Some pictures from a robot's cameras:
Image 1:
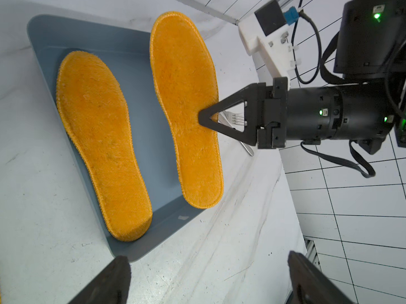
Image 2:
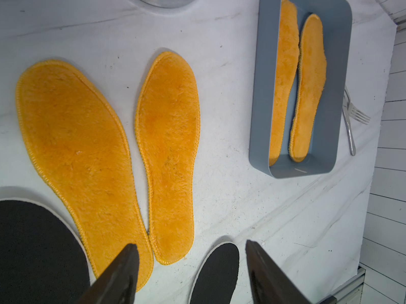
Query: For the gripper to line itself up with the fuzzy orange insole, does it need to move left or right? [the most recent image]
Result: Left
